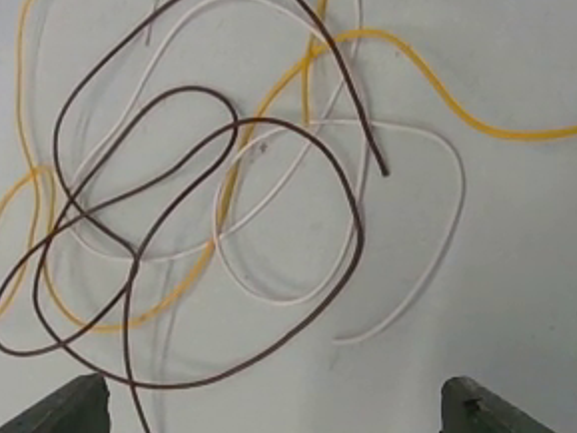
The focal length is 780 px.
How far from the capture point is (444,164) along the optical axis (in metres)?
0.24

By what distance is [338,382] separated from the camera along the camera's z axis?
251mm

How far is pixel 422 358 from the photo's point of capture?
0.769 feet

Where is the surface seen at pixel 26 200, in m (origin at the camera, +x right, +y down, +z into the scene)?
(-0.123, -0.007, 0.368)

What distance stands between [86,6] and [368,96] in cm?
16.4

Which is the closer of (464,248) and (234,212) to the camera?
(464,248)

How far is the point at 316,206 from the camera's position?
0.877ft

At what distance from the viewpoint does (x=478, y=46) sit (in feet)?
0.79

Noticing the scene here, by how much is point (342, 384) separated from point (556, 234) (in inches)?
3.21

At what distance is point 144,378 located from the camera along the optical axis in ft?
1.00

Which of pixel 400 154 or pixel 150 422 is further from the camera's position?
pixel 150 422

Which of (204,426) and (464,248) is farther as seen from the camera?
(204,426)

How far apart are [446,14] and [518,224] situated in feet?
0.23

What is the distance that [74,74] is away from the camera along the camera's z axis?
36.1 centimetres

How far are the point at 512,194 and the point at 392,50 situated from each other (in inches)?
2.57

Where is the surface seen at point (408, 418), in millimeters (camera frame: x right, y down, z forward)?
(36, 61, 234)

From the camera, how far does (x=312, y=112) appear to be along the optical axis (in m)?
0.28

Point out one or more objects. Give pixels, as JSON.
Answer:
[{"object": "dark brown cable", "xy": [336, 264]}, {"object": "white cable", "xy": [440, 254]}]
